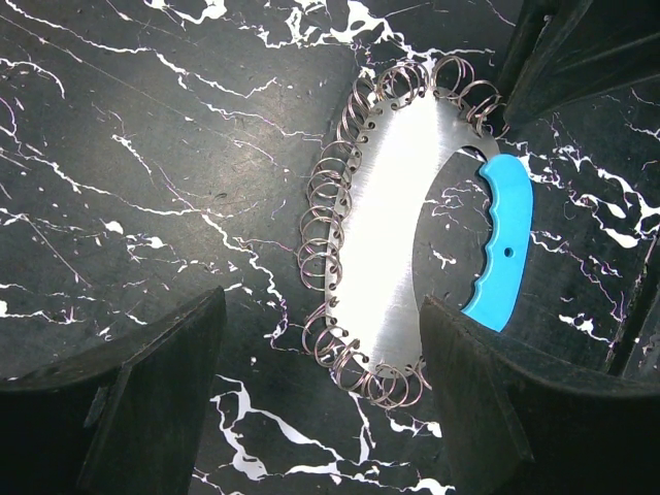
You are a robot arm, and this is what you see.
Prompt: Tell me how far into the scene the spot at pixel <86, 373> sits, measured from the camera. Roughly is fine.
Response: 0.07 meters

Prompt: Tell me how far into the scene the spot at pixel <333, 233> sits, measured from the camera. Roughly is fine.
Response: 0.23 meters

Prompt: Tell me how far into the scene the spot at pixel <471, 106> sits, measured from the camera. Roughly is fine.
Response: 0.25 meters

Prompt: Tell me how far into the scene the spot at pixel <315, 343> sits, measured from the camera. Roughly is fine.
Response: 0.23 meters

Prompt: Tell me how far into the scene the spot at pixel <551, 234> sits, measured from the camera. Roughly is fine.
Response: 0.25 meters

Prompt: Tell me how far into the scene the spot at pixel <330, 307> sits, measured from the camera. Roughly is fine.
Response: 0.23 meters

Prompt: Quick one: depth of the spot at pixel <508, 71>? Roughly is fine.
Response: 0.23 meters

